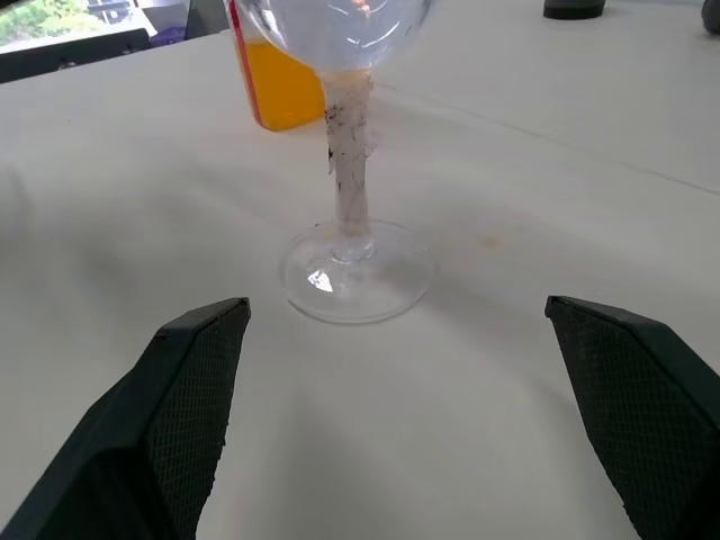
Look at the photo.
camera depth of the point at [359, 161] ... 0.15 meters
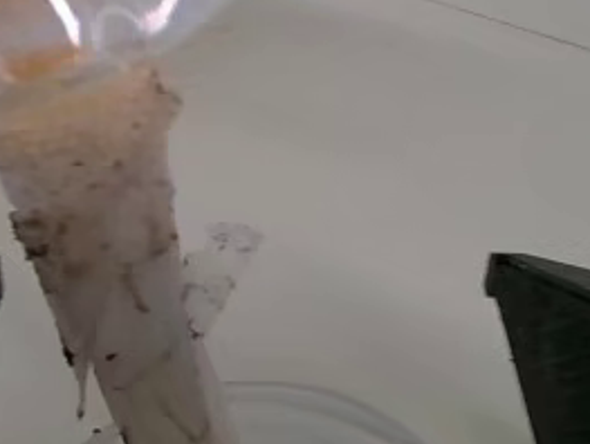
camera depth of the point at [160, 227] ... 0.09 meters
